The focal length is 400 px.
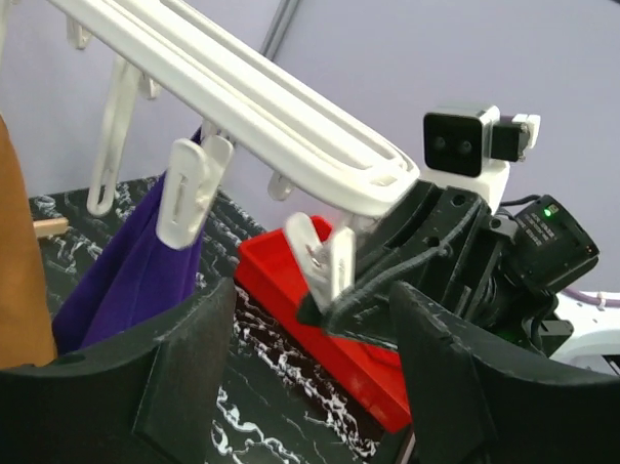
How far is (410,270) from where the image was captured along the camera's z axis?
0.671 ft

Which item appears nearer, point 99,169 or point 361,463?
point 99,169

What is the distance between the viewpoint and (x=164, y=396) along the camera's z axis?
0.083m

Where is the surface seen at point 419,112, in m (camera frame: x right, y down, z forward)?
(0.216, -0.235, 0.782)

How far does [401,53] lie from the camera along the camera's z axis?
773mm

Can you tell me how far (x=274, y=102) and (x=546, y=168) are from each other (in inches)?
26.42

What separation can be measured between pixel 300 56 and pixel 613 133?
609 mm

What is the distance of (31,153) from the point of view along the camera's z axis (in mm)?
635

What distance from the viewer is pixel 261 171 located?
97.5 cm

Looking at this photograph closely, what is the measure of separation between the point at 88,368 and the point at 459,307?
19.5 cm

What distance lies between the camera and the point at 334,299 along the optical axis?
17.9 cm

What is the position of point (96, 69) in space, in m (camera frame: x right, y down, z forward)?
(-0.333, -0.255, 0.630)

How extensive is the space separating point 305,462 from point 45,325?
1.293 feet

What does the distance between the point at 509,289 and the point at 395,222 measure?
124mm

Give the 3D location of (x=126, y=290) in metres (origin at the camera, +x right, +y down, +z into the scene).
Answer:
(-0.154, 0.049, 0.336)

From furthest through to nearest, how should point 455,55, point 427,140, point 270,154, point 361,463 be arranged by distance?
point 455,55 → point 361,463 → point 427,140 → point 270,154

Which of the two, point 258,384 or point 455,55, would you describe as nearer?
point 258,384

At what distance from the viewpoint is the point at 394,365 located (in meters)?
0.781

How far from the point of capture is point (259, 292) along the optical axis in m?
0.742

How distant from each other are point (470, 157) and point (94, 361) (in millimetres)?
230

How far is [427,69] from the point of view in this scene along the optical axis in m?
0.756

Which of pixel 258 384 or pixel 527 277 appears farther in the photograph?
pixel 258 384

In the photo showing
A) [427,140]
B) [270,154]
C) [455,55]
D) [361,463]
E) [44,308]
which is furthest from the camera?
[455,55]
